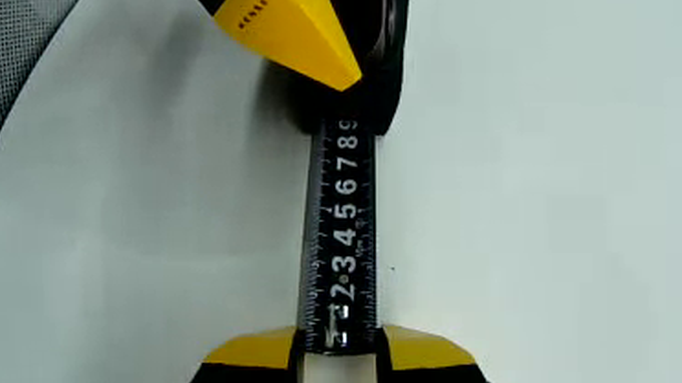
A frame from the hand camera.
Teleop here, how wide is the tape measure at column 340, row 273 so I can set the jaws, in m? 0.024 m
